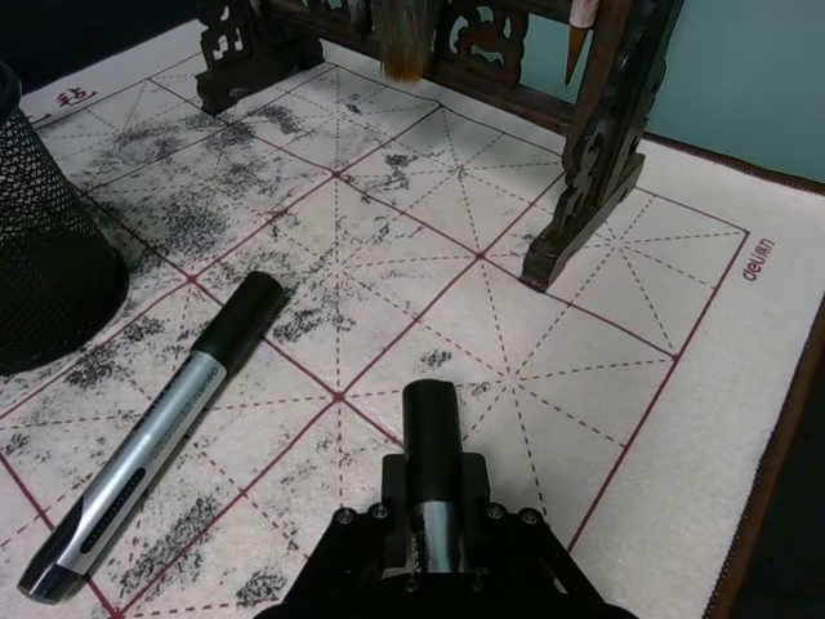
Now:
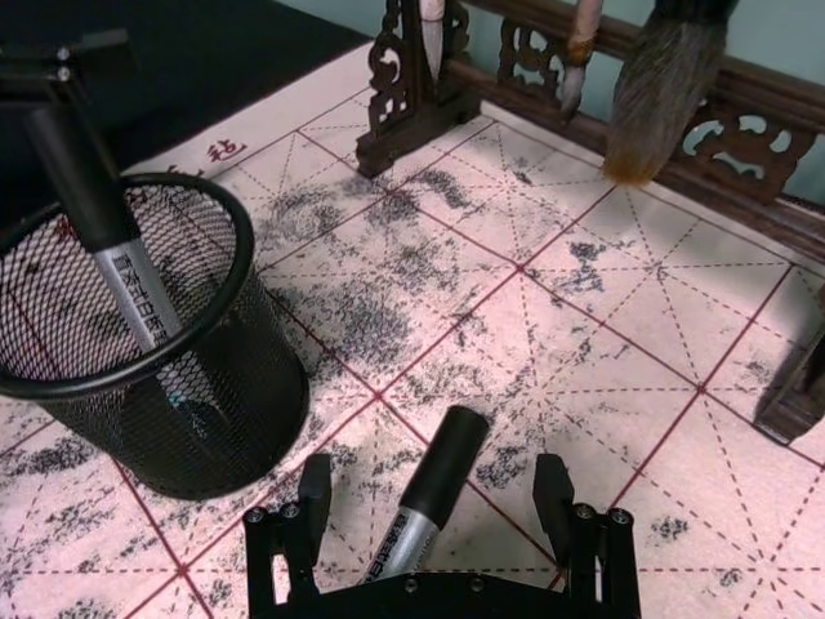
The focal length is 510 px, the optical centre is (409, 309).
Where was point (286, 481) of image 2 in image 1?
[95, 352]
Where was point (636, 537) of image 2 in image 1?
[406, 367]
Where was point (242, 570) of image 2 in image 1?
[42, 424]
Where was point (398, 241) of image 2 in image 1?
[230, 160]
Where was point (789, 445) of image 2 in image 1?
[546, 291]
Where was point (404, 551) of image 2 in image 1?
[187, 384]
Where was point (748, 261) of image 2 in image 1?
[537, 161]
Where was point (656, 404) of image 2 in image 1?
[439, 269]
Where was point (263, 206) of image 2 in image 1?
[106, 140]
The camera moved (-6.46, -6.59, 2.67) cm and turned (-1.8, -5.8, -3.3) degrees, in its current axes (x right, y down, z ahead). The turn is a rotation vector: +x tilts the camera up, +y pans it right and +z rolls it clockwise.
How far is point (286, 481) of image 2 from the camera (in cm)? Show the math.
Same point in image 1: (95, 352)
Lens distortion: small
With the camera's turn undone = (95, 352) rotated by (1.8, 5.8, 3.3) degrees = (161, 318)
Disparity in y = 318 - 481 = -163 px
Pixels from centre = 318 - 309 = 9 px
Depth = (focal length * move down - pixels from centre * move ahead) / disparity = (510 * (-6.59) - 9 * 2.67) / (-163) = (-3360.9 - 24.03) / (-163) = -3384.93 / (-163) = 20.8 cm
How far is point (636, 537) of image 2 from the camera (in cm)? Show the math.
Same point in image 1: (406, 367)
Lens distortion: small
With the camera's turn undone = (406, 367) rotated by (1.8, 5.8, 3.3) degrees = (455, 352)
Disparity in y = 352 - 537 = -185 px
Pixels from centre = 352 - 309 = 43 px
Depth = (focal length * move down - pixels from centre * move ahead) / disparity = (510 * (-6.59) - 43 * 2.67) / (-185) = (-3360.9 - 114.81) / (-185) = -3475.71 / (-185) = 18.8 cm
